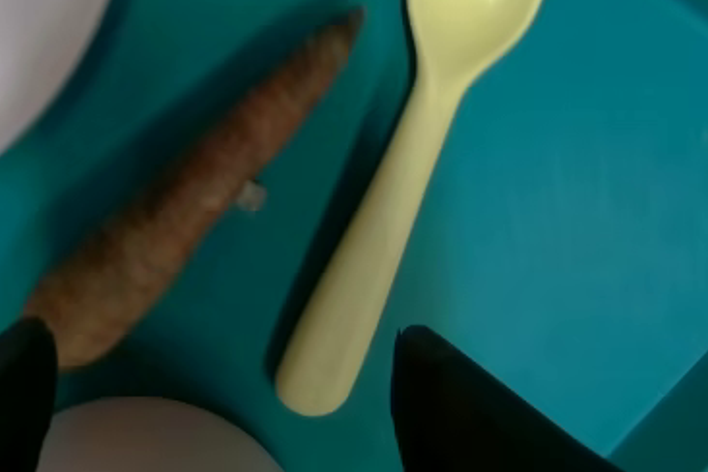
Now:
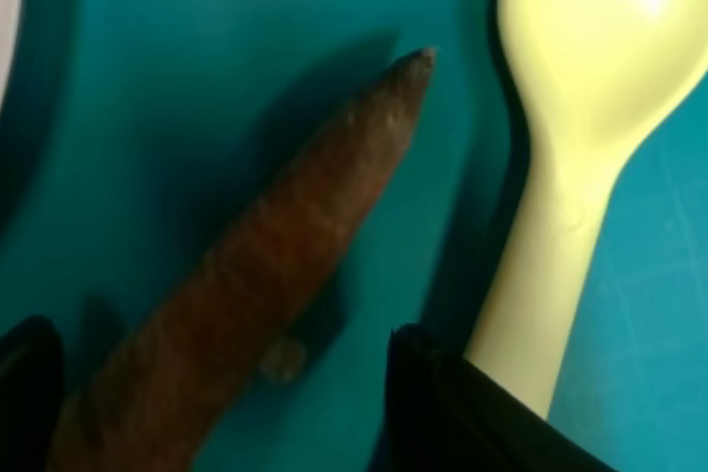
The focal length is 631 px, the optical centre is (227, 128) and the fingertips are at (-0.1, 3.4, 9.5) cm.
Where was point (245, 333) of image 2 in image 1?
[236, 168]
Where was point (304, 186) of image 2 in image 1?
[279, 80]
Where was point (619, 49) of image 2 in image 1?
[471, 18]
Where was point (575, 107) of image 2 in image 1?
[443, 49]
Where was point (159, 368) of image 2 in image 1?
[181, 186]
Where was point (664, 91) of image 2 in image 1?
[493, 46]
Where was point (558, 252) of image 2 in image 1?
[423, 139]
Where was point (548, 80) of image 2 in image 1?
[430, 32]
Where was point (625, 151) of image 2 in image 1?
[469, 79]
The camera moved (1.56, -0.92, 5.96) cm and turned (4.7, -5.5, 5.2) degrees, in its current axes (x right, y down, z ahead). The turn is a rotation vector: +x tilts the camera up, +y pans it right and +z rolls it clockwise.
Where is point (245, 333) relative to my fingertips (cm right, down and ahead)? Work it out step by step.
Same point in image 1: (236, 168)
Lens distortion: small
With the camera's turn undone = (236, 168) rotated by (-4.7, 5.5, -5.2) degrees = (303, 217)
Shift in y = 217 - 333 = -116 px
Pixels from centre = 217 - 128 = 89 px
Depth = (focal length · move down - pixels from centre · move ahead) / shift = (631 · (-0.92) - 89 · 5.96) / (-116) = (-580.52 - 530.44) / (-116) = -1110.96 / (-116) = 9.6 cm
Right of the camera = (x - centre x) · depth / focal length = (245 - 227) · 9.6 / 631 = 0.3 cm
Down from the camera = (y - centre y) · depth / focal length = (333 - 128) · 9.6 / 631 = 3.1 cm
Offset = (right, down, depth) - fingertips = (0.3, 3.1, 9.6) - (-0.1, 3.4, 9.5) = (0.4, -0.3, 0.1) cm
Between the fingers? yes
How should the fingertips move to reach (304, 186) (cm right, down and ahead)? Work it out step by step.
Same point in image 1: (279, 80)
Lens distortion: small
With the camera's turn undone = (279, 80) rotated by (-4.7, 5.5, -5.2) degrees = (338, 124)
Shift in y = 124 - 186 = -62 px
Pixels from centre = 124 - 128 = -4 px
Depth = (focal length · move down - pixels from centre · move ahead) / shift = (631 · (-0.92) - (-4) · 5.96) / (-62) = (-580.52 - (-23.84)) / (-62) = -556.68 / (-62) = 9.0 cm
Right of the camera = (x - centre x) · depth / focal length = (304 - 227) · 9.0 / 631 = 1.1 cm
Down from the camera = (y - centre y) · depth / focal length = (186 - 128) · 9.0 / 631 = 0.8 cm
Offset = (right, down, depth) - fingertips = (1.1, 0.8, 9.0) - (-0.1, 3.4, 9.5) = (1.2, -2.6, -0.5) cm
Between the fingers? no
